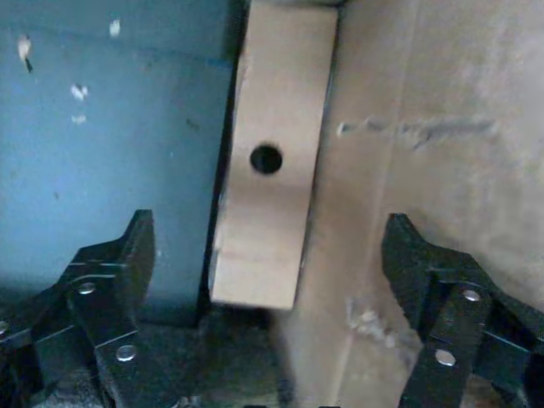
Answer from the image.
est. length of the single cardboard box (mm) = 180
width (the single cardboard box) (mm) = 51
